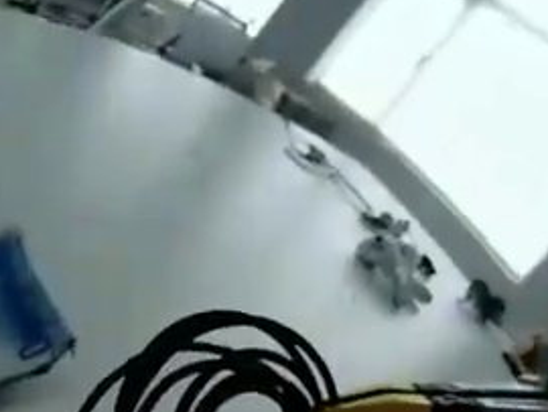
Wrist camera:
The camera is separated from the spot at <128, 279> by 27.1 cm.
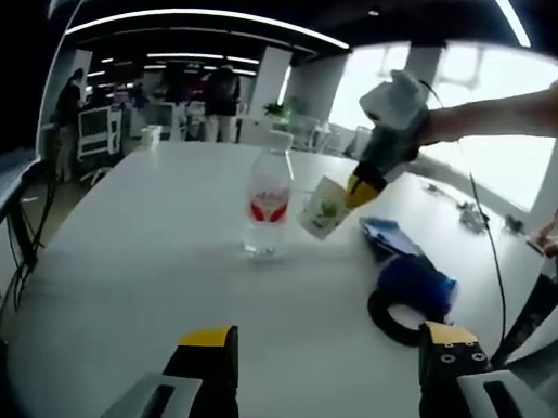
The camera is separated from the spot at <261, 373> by 17.1 cm.
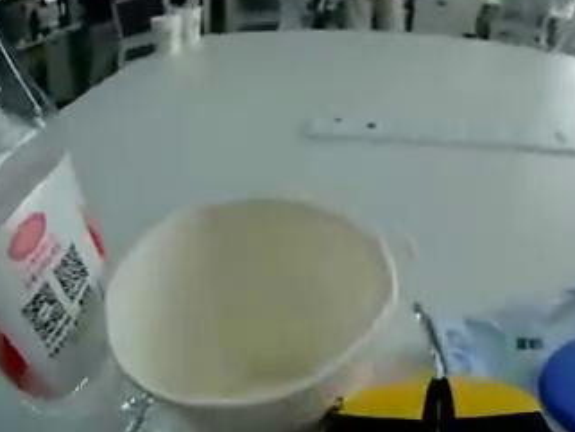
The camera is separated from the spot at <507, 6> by 227.8 cm.
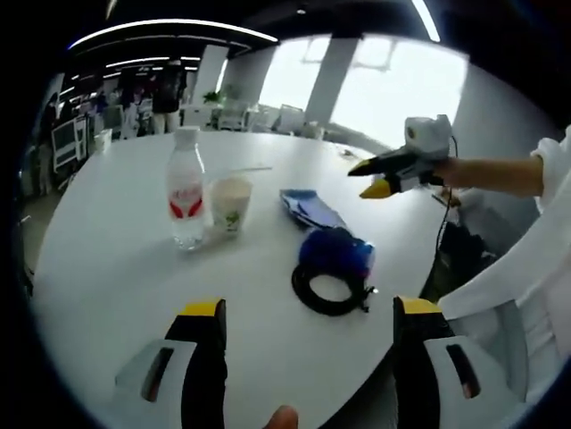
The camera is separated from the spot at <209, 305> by 8.9 cm.
